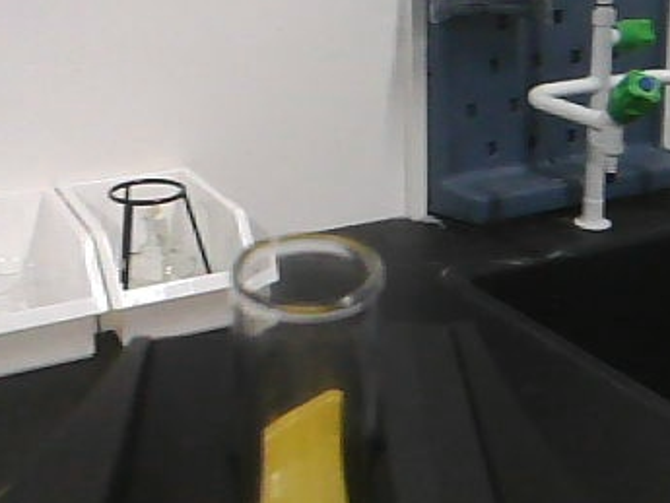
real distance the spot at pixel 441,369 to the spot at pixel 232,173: 107.5 centimeters.
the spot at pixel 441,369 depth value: 10.7 centimeters.
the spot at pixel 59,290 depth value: 98.8 centimeters.
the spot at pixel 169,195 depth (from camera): 103.3 centimeters.
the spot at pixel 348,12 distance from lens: 117.3 centimeters.
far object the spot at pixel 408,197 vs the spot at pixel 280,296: The spot at pixel 408,197.
